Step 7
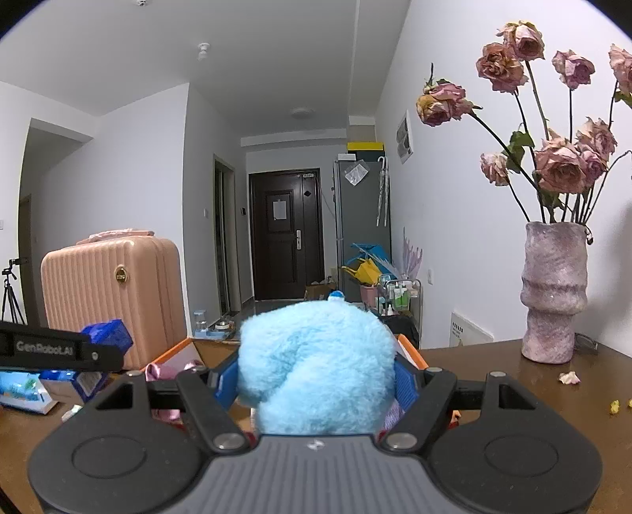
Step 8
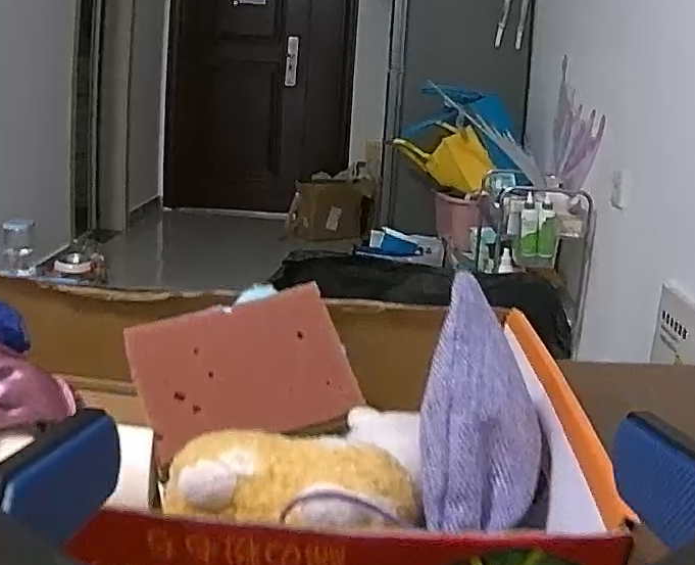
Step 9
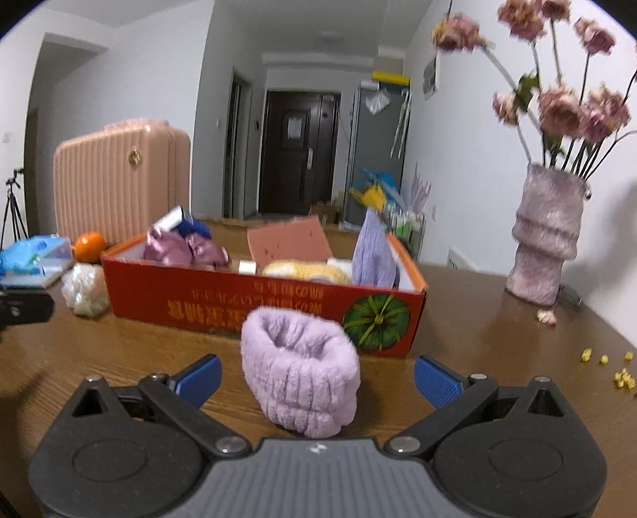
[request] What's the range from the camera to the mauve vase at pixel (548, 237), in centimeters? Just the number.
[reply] 38
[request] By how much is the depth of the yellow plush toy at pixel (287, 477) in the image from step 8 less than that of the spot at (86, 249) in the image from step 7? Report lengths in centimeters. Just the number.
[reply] 12
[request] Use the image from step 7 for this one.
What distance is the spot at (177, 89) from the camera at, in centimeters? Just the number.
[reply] 231
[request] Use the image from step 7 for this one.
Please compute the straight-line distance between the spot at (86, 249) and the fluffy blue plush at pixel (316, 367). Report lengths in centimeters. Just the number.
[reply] 50
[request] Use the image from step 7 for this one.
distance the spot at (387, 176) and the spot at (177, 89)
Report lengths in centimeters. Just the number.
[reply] 242
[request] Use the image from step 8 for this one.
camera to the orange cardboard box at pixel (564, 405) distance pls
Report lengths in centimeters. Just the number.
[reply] 30
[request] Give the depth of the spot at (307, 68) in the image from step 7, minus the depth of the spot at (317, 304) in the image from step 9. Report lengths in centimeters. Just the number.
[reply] 208
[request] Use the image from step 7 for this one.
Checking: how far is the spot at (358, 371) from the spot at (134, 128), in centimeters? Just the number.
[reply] 346
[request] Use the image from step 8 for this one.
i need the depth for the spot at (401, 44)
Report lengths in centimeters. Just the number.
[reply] 283
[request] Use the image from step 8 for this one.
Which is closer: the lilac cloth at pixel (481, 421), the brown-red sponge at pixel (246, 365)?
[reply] lilac cloth
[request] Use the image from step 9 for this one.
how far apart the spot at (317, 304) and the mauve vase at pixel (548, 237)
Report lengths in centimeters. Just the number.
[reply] 41
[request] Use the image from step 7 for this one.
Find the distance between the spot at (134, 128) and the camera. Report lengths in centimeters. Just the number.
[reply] 237
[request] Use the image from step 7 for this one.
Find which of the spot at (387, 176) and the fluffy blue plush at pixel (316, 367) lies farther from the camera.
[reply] spot at (387, 176)
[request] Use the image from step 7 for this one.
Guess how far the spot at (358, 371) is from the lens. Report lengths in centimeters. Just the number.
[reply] 11
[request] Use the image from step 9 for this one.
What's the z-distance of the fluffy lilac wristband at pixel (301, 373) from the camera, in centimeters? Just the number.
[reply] 16
